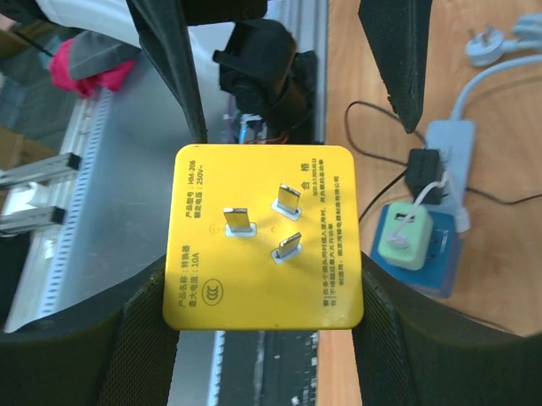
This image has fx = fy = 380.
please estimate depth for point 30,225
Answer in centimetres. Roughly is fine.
about 72 centimetres
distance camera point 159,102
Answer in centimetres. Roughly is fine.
about 69 centimetres
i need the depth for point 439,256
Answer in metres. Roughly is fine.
about 0.28 metres
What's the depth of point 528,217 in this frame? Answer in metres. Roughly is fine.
about 0.33 metres
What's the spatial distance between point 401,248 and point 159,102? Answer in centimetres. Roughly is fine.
about 57 centimetres
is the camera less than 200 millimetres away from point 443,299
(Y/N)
N
